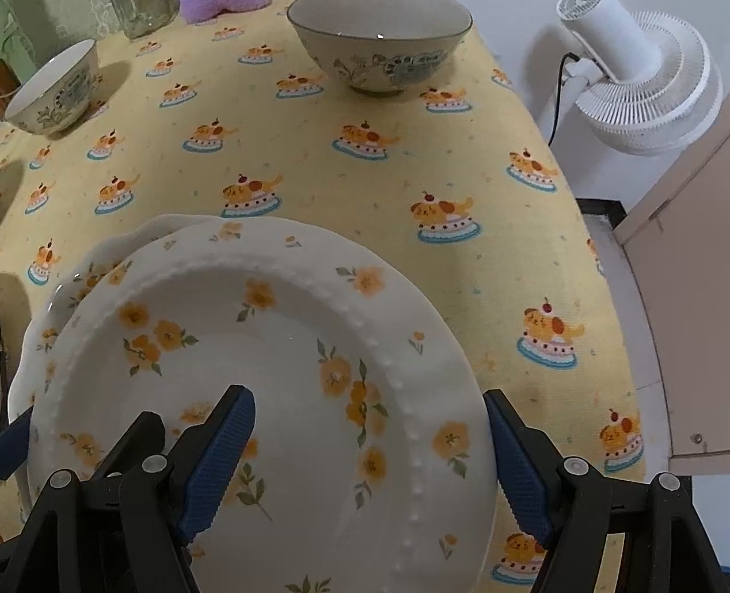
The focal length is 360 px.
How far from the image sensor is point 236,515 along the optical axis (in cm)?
12.4

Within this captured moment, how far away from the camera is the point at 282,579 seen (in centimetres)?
10.8

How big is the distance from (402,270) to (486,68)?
0.747 feet

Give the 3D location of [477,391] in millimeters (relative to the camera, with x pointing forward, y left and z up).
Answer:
(104, -35, -29)

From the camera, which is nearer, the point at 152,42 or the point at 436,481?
the point at 436,481

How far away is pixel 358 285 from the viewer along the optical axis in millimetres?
125

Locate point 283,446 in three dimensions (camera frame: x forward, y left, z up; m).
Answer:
(0.132, 0.033, -0.061)

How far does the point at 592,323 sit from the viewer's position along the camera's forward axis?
172 mm

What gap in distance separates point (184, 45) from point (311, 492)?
1.445 ft

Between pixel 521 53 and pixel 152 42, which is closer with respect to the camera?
pixel 152 42

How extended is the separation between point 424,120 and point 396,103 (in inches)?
1.03

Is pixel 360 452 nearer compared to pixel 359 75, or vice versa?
pixel 360 452

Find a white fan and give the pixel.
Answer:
(643, 71)

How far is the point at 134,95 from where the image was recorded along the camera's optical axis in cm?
25.6

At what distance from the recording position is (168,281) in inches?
5.25

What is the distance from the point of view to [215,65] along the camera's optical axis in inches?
10.42

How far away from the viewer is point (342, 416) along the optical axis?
126mm

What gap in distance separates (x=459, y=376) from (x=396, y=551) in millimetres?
59
